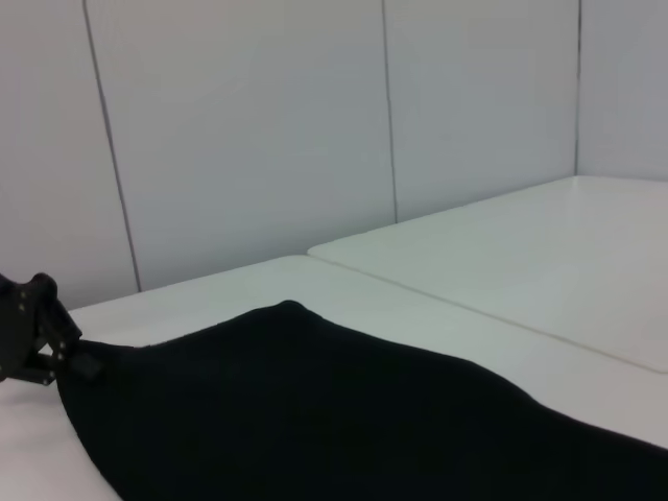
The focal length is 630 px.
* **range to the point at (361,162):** 91.2cm
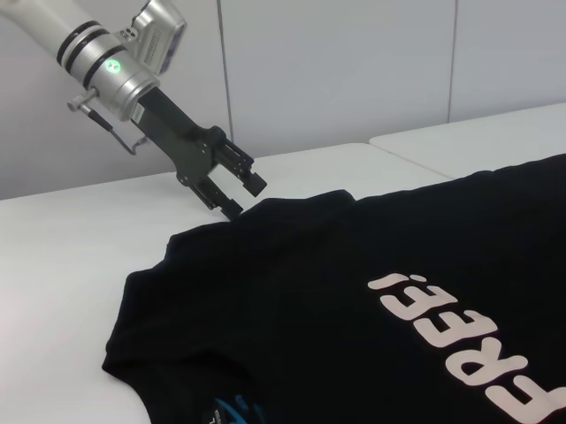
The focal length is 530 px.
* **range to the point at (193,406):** 32.7cm
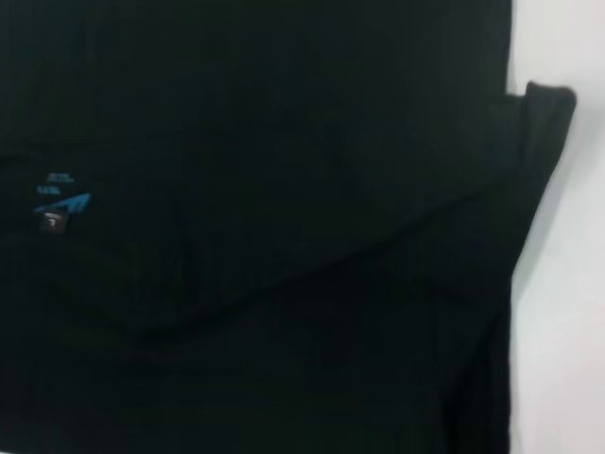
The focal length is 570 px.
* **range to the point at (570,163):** 25.1cm
